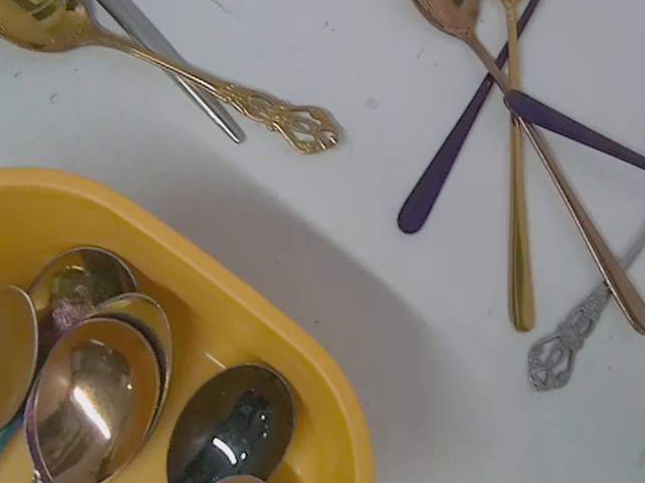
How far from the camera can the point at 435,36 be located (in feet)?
1.10

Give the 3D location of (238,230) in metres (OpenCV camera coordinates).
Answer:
(-0.034, -0.005, 0.290)

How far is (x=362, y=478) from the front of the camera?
215 mm

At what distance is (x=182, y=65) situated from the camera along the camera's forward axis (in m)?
0.30

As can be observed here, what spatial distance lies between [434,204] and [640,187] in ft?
0.37

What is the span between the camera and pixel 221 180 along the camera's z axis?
11.60 inches

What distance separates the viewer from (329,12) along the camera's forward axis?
0.33 metres

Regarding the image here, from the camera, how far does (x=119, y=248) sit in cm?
24.0

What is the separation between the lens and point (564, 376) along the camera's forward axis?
0.30 metres

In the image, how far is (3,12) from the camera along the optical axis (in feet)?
0.94

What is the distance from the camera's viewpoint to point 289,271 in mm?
289

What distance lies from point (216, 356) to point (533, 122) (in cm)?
18.7

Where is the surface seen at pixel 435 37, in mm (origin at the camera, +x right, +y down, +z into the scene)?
(59, -97, 335)

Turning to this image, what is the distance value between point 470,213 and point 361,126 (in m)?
0.06

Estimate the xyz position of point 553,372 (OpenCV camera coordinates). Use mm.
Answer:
(104, 54, 299)

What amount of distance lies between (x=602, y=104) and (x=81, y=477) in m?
0.29

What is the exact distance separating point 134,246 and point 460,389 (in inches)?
5.81

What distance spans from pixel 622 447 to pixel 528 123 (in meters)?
0.15
